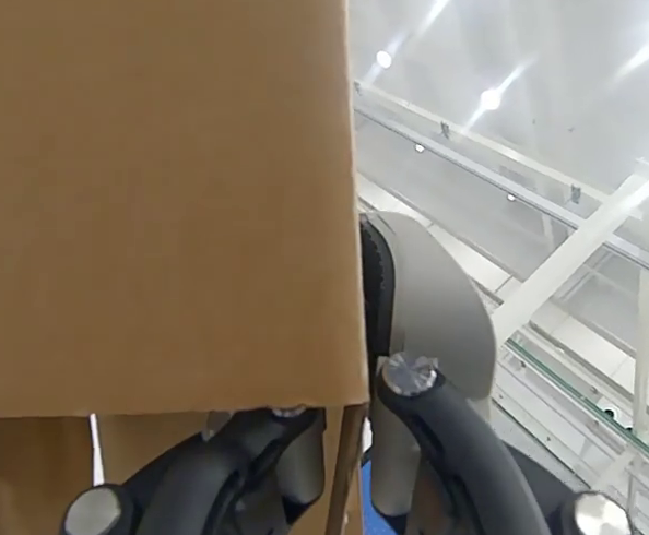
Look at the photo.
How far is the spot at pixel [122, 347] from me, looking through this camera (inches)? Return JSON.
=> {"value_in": 3.5}
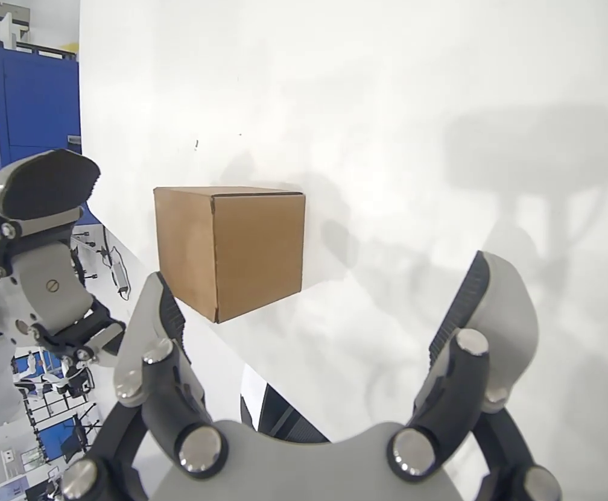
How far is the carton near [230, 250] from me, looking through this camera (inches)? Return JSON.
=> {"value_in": 7.1}
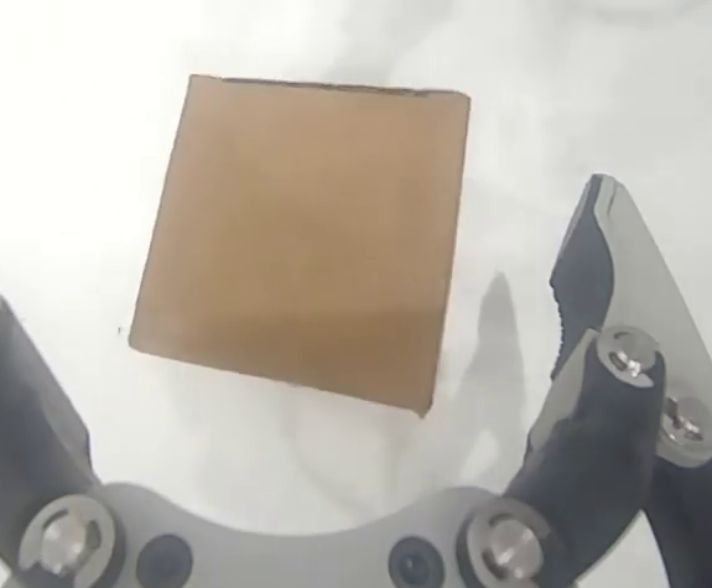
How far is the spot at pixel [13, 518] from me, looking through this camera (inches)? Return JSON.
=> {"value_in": 2.6}
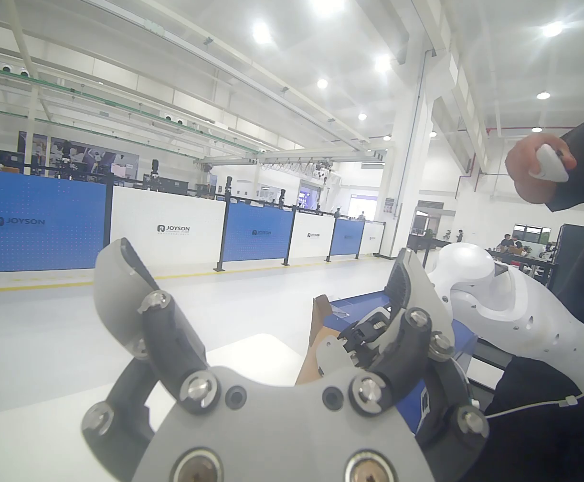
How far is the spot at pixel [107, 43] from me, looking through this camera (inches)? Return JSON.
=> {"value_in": 160.8}
